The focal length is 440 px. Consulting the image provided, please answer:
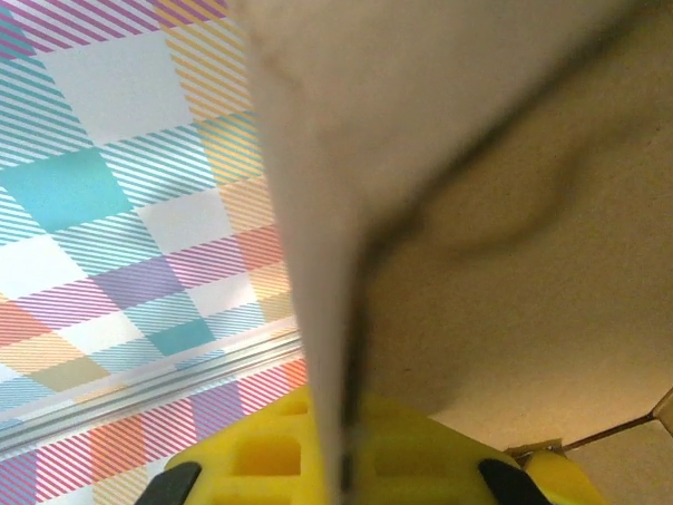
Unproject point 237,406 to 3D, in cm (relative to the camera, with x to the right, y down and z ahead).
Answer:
(-17.5, 27.3, 77.5)

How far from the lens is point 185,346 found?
2.368 feet

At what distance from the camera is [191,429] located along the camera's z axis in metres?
0.753

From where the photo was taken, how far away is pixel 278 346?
2.666 feet

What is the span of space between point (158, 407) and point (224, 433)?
0.802 meters

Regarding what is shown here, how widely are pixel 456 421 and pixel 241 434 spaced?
91 mm

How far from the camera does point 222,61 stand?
356 millimetres

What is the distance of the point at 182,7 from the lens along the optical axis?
12.31 inches

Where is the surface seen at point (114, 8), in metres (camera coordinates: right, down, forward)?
(-0.155, -0.170, 0.299)

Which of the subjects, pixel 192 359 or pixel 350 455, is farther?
pixel 192 359

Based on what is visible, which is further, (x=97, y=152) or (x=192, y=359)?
(x=192, y=359)

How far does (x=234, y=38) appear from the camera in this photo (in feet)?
1.130

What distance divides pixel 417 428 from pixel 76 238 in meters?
0.481

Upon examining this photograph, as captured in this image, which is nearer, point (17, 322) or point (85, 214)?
point (85, 214)

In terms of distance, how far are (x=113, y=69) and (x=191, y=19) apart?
73 millimetres

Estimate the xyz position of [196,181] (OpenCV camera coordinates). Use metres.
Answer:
(-0.144, -0.074, 0.450)

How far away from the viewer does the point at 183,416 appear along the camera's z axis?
765 millimetres

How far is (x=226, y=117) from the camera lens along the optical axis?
0.400 m

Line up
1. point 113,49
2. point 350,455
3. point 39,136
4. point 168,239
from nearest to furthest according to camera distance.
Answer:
point 350,455 < point 113,49 < point 39,136 < point 168,239

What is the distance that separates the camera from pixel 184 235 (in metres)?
0.510

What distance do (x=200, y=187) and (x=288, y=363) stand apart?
17.88 inches

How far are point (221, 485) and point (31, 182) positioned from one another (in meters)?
0.427

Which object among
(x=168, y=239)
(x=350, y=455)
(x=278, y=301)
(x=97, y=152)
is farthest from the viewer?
(x=278, y=301)
